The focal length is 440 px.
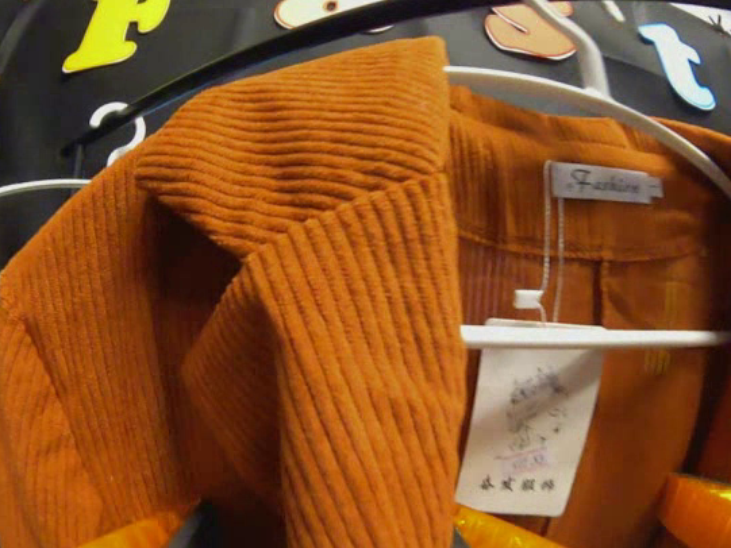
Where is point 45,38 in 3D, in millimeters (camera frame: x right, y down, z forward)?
(-733, -680, 673)

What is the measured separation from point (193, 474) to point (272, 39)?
262mm

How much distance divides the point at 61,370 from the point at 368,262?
0.310ft

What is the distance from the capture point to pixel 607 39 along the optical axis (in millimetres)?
661

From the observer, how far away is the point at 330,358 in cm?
7.7

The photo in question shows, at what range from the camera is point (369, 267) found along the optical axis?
0.08m

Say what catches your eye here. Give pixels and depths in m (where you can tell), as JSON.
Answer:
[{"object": "white hanger", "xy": [604, 104]}, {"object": "black rail", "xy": [335, 27], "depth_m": 0.206}]

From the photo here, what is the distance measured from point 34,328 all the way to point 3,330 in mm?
13

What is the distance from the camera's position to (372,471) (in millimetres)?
71

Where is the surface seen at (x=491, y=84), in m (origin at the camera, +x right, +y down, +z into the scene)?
(0.044, -0.074, 0.132)

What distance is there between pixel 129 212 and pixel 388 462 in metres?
0.09

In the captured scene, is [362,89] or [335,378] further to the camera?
[362,89]

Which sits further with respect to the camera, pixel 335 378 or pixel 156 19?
pixel 156 19

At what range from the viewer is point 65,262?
0.10 metres

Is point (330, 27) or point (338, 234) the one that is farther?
point (330, 27)

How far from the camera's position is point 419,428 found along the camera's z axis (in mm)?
75

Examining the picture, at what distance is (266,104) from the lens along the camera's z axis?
0.327 ft

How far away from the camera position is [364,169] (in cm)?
8.8
